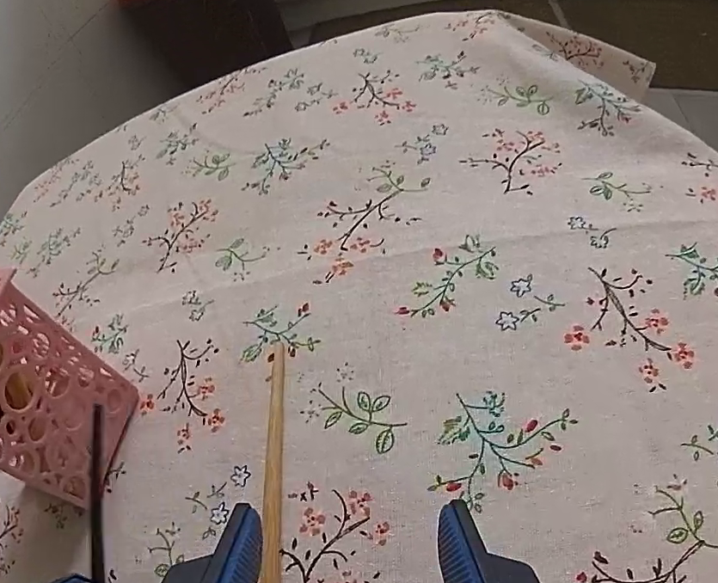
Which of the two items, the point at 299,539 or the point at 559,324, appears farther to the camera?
the point at 559,324

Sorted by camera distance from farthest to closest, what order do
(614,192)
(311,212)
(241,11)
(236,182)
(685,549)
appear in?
(241,11) → (236,182) → (311,212) → (614,192) → (685,549)

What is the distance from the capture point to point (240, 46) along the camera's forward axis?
33.25 inches

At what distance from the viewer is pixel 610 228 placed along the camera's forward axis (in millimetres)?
227

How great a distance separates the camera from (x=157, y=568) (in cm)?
19.0

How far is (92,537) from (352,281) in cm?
17.5

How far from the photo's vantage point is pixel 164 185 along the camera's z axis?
1.155 feet

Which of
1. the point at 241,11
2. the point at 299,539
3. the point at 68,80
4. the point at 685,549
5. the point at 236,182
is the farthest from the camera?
the point at 241,11

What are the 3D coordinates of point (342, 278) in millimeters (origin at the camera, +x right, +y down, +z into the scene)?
(-8, -6, 253)

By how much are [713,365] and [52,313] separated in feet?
1.235

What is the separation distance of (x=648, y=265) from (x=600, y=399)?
0.070 metres

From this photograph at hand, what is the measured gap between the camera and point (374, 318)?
0.765ft

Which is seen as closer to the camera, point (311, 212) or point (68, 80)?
point (311, 212)

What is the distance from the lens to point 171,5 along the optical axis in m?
0.736

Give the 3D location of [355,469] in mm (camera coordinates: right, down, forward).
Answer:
(-1, 67, 193)

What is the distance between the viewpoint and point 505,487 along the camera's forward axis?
0.172m

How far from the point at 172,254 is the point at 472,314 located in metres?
0.187

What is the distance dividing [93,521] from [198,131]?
0.922 feet

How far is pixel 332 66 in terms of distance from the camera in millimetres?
363

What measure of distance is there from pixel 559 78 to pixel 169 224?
25.8 centimetres

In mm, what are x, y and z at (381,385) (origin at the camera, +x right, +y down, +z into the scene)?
(9, 38, 212)

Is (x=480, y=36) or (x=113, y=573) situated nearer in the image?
(x=113, y=573)

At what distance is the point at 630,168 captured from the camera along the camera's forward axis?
0.813 feet
